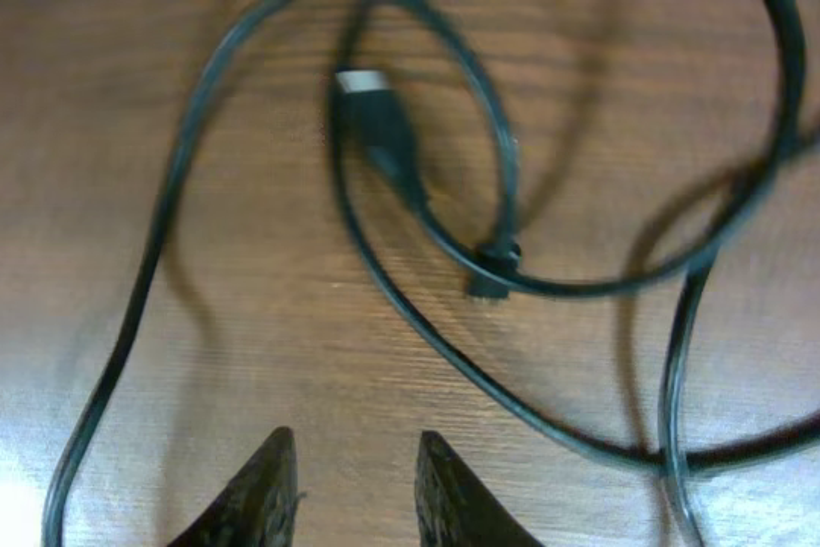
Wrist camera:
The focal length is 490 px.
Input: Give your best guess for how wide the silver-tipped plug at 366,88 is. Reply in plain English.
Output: Looks like 1.8 cm.
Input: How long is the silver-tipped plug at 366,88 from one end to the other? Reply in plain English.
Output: Best guess, 5.6 cm.
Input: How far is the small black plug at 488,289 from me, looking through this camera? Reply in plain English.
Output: It's 17.7 cm away.
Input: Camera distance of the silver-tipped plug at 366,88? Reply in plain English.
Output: The camera is 17.6 cm from the silver-tipped plug at 366,88.
